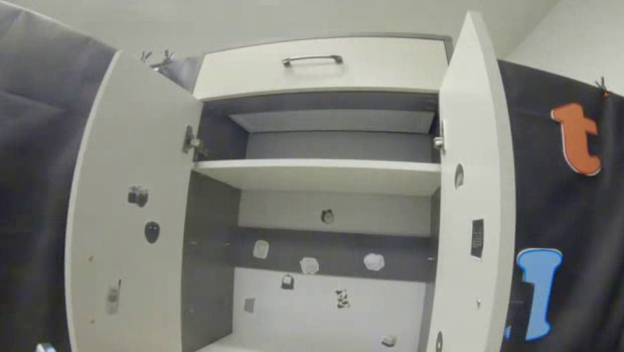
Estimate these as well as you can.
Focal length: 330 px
Length of the straight line joining the spot at <383, 100> and the spot at <177, 343>? Measure in centimeters. -> 66.0cm
Give the depth of the spot at <177, 343> relative to the camera. Measure in centimeters. -> 49.3cm
Could you check which is nearer to the camera, the spot at <258, 308> or the spot at <106, 180>? -> The spot at <106, 180>
Estimate the distance between the camera and the spot at <383, 100>. Measure in centimeters. -> 60.8cm
Depth ordering question: the spot at <337, 336> in front of the spot at <163, 147> relative to the camera? (Y/N) -> N
